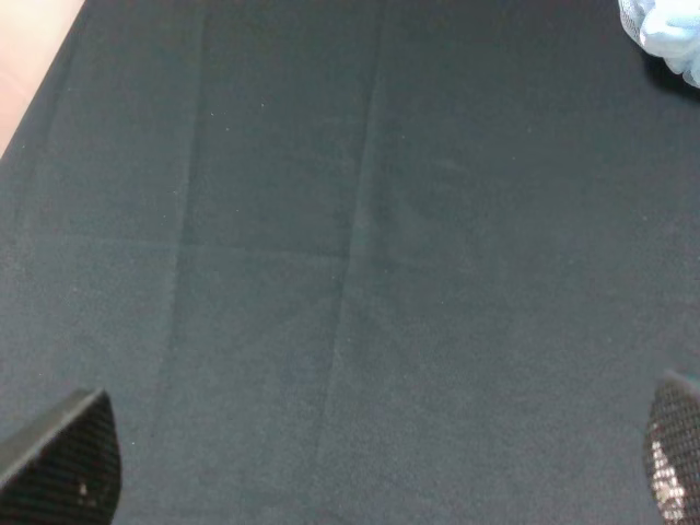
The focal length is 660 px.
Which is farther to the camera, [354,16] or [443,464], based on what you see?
[354,16]

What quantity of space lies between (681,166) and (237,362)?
314 millimetres

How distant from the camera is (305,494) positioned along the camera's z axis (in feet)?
1.081

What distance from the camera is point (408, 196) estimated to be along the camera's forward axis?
0.423 meters

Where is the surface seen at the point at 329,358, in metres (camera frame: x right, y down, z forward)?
(-0.010, 0.055, 0.365)

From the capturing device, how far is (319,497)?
329 millimetres

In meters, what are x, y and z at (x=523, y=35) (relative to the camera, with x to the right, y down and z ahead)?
(0.131, -0.167, 0.502)

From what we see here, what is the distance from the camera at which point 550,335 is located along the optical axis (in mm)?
377

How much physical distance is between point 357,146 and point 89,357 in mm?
210

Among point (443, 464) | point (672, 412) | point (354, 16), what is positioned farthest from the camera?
point (354, 16)

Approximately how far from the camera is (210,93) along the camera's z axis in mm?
461

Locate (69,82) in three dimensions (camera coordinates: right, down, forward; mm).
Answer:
(-192, -121, 462)

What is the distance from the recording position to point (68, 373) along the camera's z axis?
0.356 metres

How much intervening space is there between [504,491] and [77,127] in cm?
34.4

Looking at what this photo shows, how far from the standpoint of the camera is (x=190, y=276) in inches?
15.29

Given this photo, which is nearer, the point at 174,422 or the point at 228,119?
the point at 174,422

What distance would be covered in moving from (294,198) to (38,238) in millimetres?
153

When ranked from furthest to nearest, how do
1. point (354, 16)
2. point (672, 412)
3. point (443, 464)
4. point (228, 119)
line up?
1. point (354, 16)
2. point (228, 119)
3. point (443, 464)
4. point (672, 412)

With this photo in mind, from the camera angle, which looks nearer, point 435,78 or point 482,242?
point 482,242

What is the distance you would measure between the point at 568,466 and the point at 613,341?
7.8 cm

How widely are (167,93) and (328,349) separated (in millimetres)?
219

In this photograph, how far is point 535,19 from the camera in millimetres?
512

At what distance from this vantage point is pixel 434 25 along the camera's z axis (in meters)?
0.504
